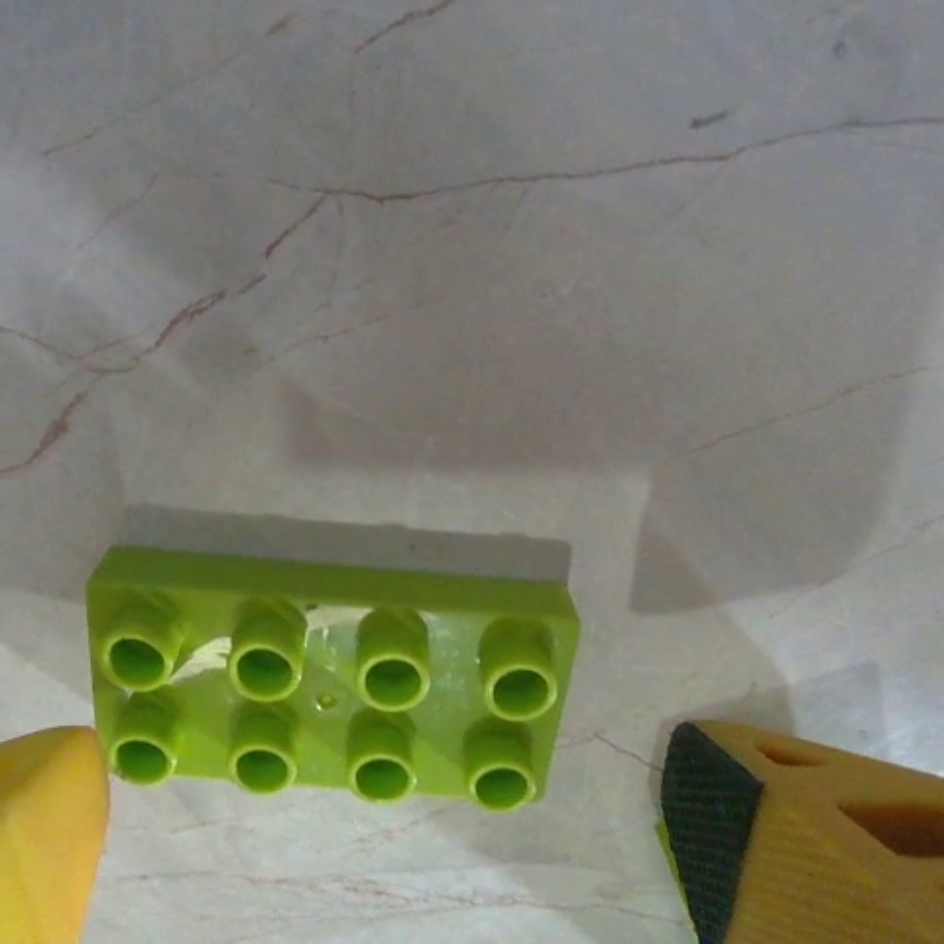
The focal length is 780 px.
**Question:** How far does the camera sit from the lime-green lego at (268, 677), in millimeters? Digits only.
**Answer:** 99

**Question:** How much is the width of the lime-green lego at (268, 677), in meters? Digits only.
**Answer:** 0.031

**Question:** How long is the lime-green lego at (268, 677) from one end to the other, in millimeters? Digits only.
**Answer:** 59

